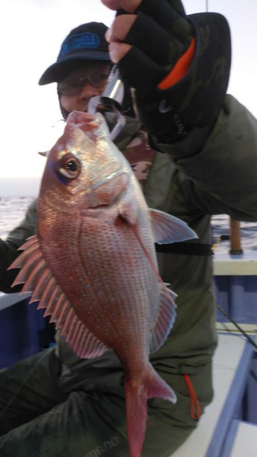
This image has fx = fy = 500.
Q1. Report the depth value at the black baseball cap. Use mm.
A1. The black baseball cap sits about 1152 millimetres away.

